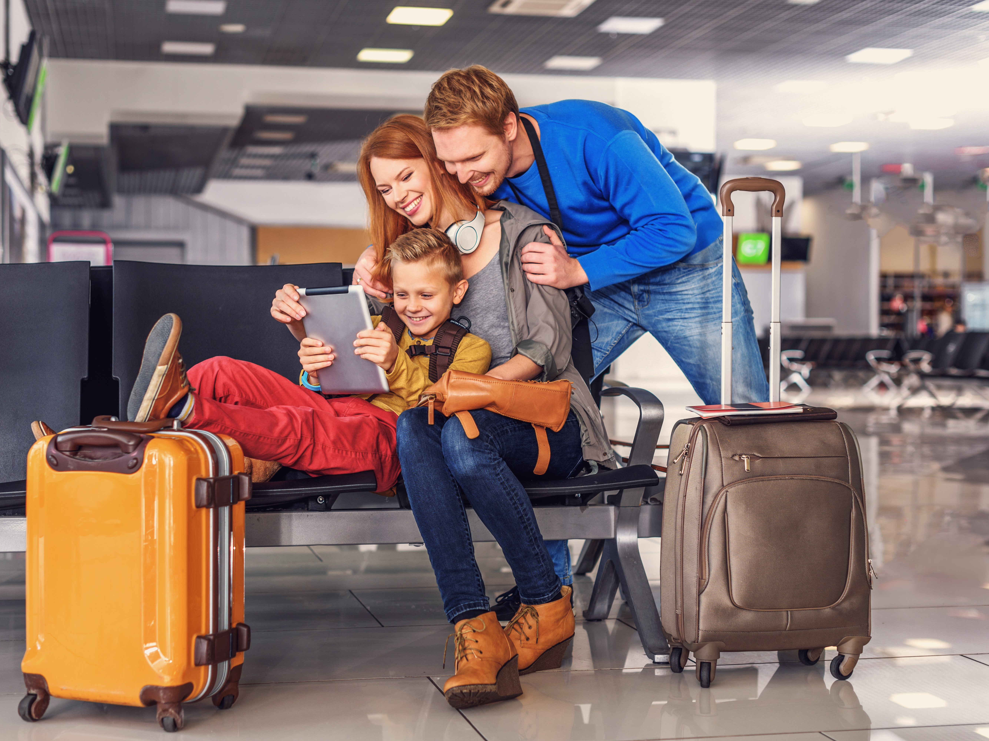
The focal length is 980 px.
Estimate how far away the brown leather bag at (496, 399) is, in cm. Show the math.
Edges: (419, 399), (550, 451)
Actual size ≈ 27.0 cm
Size in pixels = √((550 - 419)² + (451 - 399)²) = 141 px
Distance = focal length × actual size / size in pixels = 980 × 27.0 / 141 = 187.7 cm
